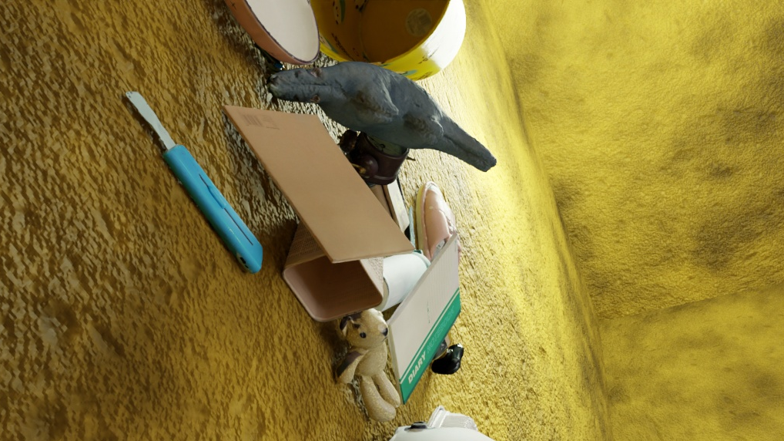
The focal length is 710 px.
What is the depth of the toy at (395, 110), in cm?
93.0
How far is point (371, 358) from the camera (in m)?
0.81
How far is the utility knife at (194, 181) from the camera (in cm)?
64.8
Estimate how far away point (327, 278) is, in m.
0.76
